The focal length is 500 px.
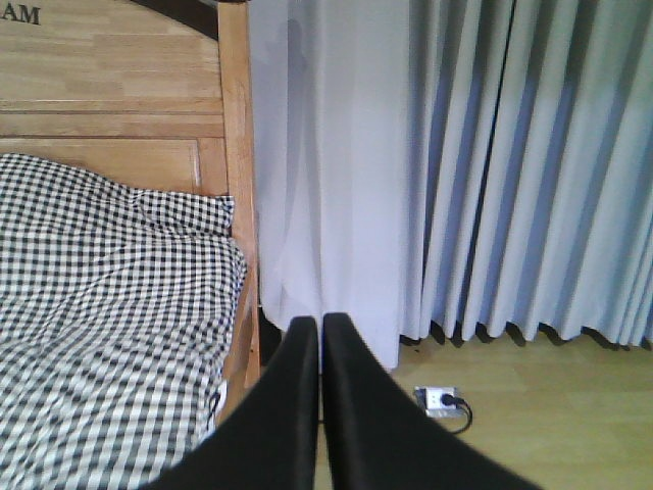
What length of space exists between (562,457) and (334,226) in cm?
81.2

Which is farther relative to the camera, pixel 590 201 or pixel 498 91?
pixel 590 201

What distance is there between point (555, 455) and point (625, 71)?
103.0cm

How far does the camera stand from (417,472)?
63 mm

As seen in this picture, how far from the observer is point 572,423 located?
4.525 feet

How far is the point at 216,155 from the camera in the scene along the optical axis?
3.926 feet

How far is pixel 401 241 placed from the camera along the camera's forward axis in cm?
137.1

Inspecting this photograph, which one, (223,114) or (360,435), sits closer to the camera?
(360,435)

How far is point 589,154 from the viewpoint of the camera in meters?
1.471

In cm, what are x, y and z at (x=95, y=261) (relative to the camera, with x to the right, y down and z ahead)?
(-43.6, 7.8, 101.0)

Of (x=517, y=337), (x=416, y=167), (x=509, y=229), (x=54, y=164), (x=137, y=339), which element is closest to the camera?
(x=137, y=339)

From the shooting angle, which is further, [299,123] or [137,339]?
[299,123]

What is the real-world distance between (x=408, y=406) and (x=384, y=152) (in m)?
1.252

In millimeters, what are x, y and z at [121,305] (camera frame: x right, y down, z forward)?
(-347, 150, 914)

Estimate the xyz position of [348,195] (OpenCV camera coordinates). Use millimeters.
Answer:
(87, -71, 1335)

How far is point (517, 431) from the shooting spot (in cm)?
134.8

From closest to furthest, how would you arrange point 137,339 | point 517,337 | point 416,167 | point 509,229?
point 137,339 < point 416,167 < point 509,229 < point 517,337

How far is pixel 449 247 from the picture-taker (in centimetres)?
156.0

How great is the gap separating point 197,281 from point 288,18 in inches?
26.74

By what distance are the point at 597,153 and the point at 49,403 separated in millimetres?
1485

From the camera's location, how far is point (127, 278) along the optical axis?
0.984 metres

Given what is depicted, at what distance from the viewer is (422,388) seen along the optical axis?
1452 millimetres

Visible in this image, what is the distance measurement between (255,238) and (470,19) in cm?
77.2
